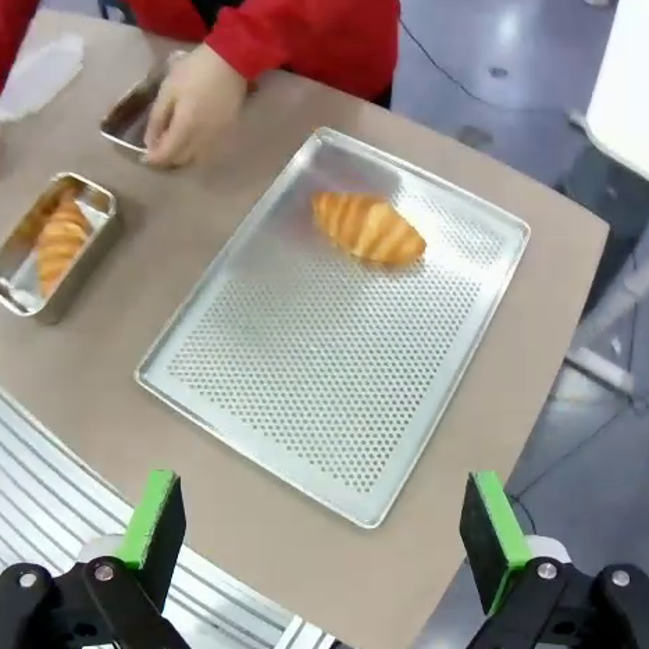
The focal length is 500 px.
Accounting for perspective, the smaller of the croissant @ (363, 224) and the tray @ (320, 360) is the croissant.
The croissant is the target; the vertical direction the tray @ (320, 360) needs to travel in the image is up.
